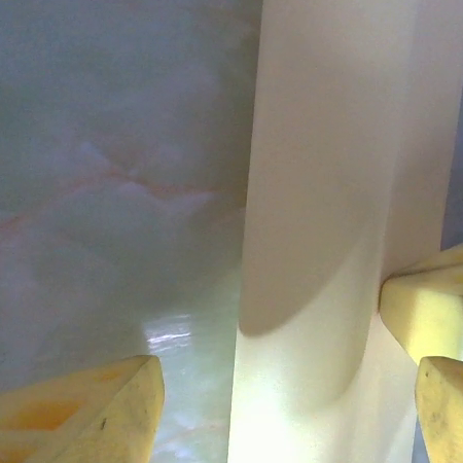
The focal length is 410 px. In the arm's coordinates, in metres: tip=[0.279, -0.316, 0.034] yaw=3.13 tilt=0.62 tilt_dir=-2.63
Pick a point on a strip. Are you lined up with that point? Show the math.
Strip: at (335, 216)
Where the gripper would land if lowered straight down: (251, 319)
Offset right in the picture ~ 0.025 m
Offset up in the picture ~ 0.027 m
Picture right, in the arm's axes = (cos(yaw), sin(yaw)) = (cos(3.13), sin(3.13)) = (-1.000, 0.012)
Picture up, in the arm's axes = (-sin(yaw), cos(yaw)) = (-0.012, -1.000)
Move = offset right * picture right + offset up * picture up = 0.025 * (-1.000, 0.012) + 0.027 * (-0.012, -1.000) = (-0.025, -0.027) m
Goal = tip + move = (0.279, -0.316) + (-0.025, -0.027) = (0.254, -0.343) m
Distance to move = sqrt((-0.025)**2 + (-0.027)**2) = 0.037 m
Lined up (within 0.02 m)? 0.037 >= 0.02, so no
